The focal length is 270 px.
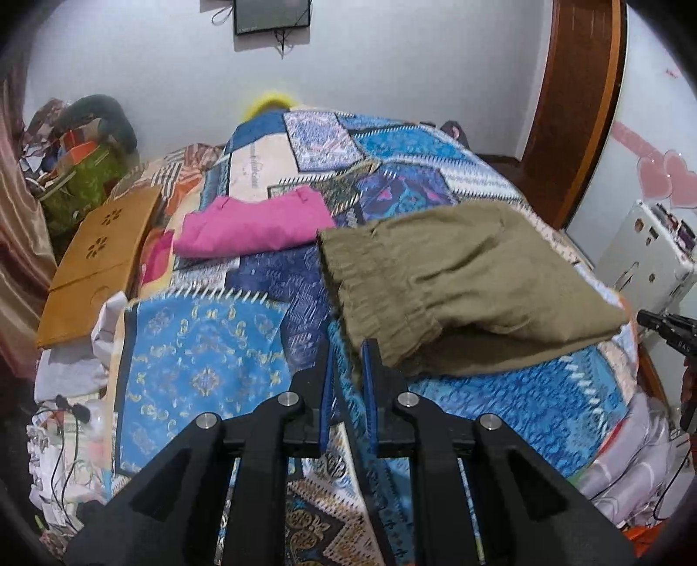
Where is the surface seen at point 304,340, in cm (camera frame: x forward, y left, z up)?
(25.5, 4.4, -5.8)

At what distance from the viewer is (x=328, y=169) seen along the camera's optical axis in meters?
0.59

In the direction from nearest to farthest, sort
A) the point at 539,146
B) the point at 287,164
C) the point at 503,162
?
the point at 287,164
the point at 539,146
the point at 503,162

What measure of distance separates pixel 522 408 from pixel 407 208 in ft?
1.11

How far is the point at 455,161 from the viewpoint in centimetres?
54.2

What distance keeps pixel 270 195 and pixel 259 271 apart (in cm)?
28.3

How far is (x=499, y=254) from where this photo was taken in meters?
0.22

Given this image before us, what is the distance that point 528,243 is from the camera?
9.35 inches

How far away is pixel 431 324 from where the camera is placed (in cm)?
18.3

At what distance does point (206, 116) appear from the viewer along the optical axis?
45.74 inches

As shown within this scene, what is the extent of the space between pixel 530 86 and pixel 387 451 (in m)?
2.69

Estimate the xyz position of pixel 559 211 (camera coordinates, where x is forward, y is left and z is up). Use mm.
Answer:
(1157, -1219, 400)

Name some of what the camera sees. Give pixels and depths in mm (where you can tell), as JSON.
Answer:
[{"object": "folded pink garment", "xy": [253, 224], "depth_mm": 374}, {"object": "wooden lap table", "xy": [100, 257]}, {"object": "patchwork bedspread", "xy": [205, 348], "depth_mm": 240}, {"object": "olive-green pants", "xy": [458, 279], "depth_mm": 205}]

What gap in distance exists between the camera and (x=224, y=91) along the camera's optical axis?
1.10m

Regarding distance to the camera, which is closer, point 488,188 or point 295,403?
point 295,403

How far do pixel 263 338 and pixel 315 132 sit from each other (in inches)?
24.11

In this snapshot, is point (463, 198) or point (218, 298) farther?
point (463, 198)

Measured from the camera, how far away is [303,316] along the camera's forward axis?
27.1 centimetres
